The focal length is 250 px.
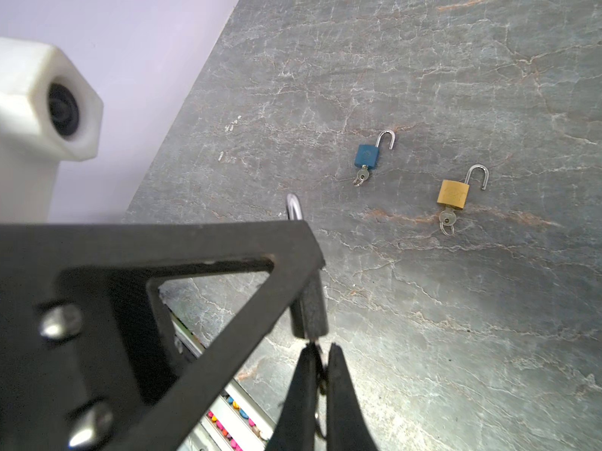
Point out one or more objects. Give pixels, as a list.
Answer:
- small key (323, 385)

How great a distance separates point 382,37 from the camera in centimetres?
33.7

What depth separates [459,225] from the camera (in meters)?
0.24

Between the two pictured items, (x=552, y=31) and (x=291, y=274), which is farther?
(x=552, y=31)

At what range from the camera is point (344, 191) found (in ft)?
1.02

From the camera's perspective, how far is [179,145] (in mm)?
485

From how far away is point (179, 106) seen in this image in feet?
1.74

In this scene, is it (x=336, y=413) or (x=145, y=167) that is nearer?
(x=336, y=413)

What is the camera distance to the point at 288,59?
40.9 centimetres

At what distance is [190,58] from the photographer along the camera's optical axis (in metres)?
0.51

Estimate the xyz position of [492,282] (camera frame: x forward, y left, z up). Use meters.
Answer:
(0.223, -0.177, -0.049)

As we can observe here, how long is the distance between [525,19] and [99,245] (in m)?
0.42

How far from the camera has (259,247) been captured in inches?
3.04

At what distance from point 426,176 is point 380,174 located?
5.0cm

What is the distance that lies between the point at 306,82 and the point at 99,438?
410 mm

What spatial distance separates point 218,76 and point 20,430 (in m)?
0.54

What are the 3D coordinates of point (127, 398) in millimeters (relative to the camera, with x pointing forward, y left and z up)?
(65, 41, -39)

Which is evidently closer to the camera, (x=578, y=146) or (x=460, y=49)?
(x=578, y=146)
